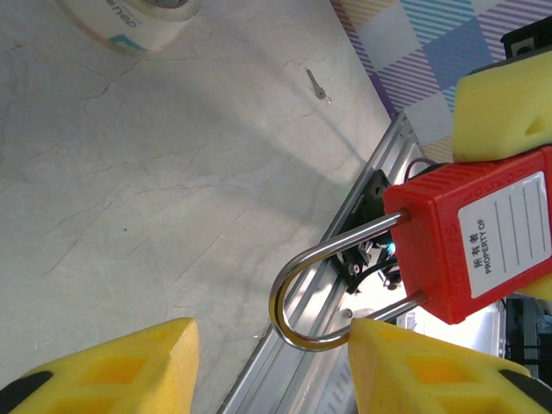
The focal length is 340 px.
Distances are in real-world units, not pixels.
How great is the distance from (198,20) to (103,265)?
0.252 metres

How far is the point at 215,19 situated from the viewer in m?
0.348

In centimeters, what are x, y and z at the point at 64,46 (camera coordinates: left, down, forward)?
(14.5, -11.3, 23.4)

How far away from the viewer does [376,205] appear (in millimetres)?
435

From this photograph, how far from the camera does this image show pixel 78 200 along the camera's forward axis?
21.9cm

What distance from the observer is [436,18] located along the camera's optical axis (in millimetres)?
557

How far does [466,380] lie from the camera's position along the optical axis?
6.2 cm

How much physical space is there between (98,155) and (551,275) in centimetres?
25.0

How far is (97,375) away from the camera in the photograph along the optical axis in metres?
0.068

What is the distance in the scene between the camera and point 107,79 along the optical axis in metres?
0.251

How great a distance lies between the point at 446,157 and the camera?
2.220 feet

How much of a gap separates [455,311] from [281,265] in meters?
0.251

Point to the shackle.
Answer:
[289, 297]

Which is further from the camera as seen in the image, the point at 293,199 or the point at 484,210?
the point at 293,199

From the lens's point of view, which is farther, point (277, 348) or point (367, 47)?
point (367, 47)

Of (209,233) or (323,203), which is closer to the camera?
(209,233)

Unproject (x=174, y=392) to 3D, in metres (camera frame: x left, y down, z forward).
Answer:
(0.021, 0.039, 0.072)
